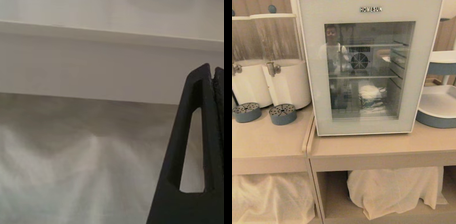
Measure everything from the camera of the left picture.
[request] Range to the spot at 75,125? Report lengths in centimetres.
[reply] Close to 73.5 cm.
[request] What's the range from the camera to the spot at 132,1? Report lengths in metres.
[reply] The spot at 132,1 sits about 0.525 m away.
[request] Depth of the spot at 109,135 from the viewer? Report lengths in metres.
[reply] Around 0.718 m.
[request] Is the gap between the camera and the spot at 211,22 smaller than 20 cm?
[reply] No.
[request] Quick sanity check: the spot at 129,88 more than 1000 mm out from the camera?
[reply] No.
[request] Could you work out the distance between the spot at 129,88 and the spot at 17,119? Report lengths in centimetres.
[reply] Approximately 31.8 cm.
